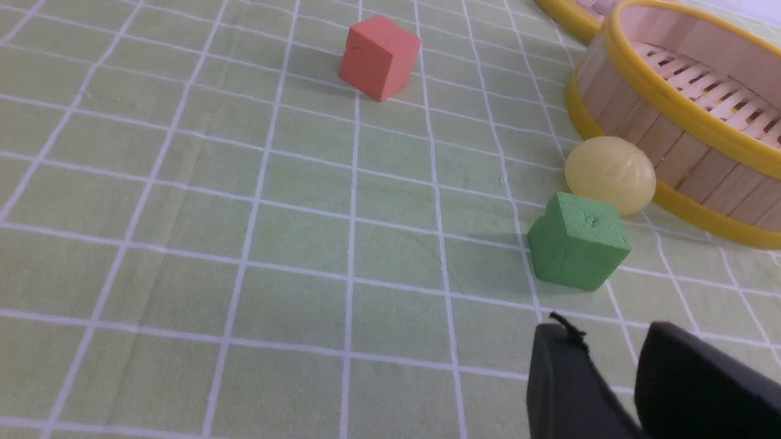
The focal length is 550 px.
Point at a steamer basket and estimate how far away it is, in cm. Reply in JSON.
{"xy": [672, 131], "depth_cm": 34.2}
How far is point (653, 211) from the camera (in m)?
0.356
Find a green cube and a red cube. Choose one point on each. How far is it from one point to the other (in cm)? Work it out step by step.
Green cube: pixel (576, 247), depth: about 26.7 cm
Red cube: pixel (379, 57), depth: about 33.3 cm
Offset in the image plane: about 14.9 cm
Depth offset = 33.3 - 26.7 = 6.6 cm
Distance = sqrt(offset in the image plane^2 + depth offset^2) = sqrt(14.9^2 + 6.6^2) = 16.3 cm
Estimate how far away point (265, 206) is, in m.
0.263
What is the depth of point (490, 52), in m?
0.445
